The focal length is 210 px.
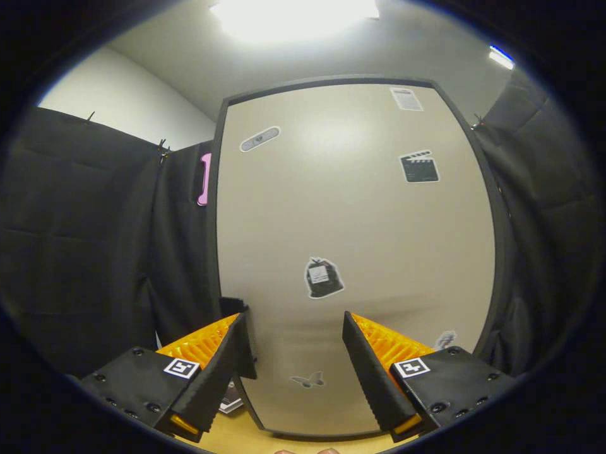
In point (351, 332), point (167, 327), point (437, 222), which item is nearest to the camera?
point (351, 332)

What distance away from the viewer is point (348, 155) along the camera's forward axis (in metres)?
0.223

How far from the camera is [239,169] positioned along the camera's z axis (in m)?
0.245

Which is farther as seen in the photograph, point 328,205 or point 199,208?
point 199,208

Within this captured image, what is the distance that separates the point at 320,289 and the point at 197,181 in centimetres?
108.9

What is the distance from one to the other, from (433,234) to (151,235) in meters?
1.207

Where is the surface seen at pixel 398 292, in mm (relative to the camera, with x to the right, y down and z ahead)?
(107, 81, 196)

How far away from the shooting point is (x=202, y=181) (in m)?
1.028

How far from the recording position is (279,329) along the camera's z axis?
0.214 metres

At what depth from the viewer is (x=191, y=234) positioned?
94.1 centimetres

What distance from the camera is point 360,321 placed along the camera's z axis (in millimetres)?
127

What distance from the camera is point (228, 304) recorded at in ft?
0.689

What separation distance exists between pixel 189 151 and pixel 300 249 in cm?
126.1

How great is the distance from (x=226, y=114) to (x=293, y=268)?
0.294 metres

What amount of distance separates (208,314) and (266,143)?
967mm

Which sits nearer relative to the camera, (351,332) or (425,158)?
(351,332)

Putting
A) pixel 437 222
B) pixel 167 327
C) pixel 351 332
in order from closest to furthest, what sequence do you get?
pixel 351 332
pixel 437 222
pixel 167 327

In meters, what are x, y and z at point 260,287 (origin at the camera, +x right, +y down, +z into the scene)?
(-0.050, 0.080, 0.224)

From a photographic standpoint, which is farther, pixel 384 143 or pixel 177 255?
pixel 177 255

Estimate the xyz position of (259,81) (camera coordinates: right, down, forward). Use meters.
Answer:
(-0.535, -2.168, 1.920)

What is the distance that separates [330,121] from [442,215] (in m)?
0.194

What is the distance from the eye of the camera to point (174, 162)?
1.028 m

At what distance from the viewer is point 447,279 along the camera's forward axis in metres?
0.185
